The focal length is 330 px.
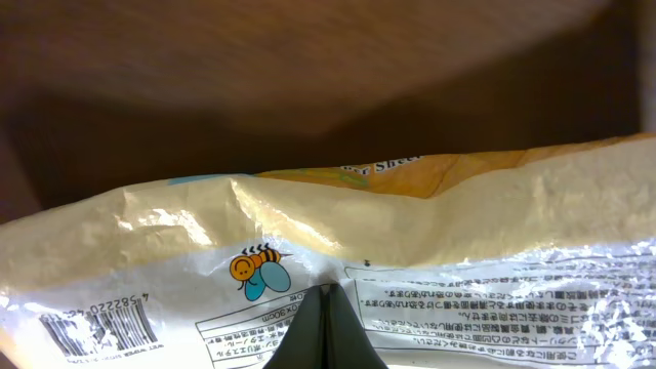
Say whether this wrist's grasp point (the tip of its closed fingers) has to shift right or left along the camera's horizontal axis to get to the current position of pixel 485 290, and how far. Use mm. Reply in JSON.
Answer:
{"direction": "right", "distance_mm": 41}

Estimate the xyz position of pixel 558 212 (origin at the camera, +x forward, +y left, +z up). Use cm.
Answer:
(7.7, -5.3, -0.6)

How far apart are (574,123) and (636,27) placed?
0.025 m

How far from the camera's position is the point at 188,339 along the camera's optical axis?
0.303 ft

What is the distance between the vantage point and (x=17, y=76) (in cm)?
9.4

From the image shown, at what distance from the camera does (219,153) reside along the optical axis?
100mm

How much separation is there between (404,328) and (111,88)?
107 mm

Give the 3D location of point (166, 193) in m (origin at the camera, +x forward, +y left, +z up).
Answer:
(0.083, 0.041, -0.002)

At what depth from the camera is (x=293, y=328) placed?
0.232ft

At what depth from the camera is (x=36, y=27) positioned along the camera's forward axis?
0.291 feet

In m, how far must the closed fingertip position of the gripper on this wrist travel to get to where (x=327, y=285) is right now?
0.009

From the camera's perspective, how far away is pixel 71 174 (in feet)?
0.345

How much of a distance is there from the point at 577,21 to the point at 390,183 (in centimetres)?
6.1

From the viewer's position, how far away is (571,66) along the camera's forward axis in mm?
85

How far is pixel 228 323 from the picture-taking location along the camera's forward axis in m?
0.091

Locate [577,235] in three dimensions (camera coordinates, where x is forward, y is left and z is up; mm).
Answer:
(76, -57, -12)

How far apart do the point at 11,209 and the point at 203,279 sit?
8.0 cm

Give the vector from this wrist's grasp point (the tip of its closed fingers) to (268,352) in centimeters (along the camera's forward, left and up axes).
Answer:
(-0.1, 1.7, -1.4)

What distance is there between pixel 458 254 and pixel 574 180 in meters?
0.032

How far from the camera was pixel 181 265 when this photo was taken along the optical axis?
86 millimetres

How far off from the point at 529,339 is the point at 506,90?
0.220 ft
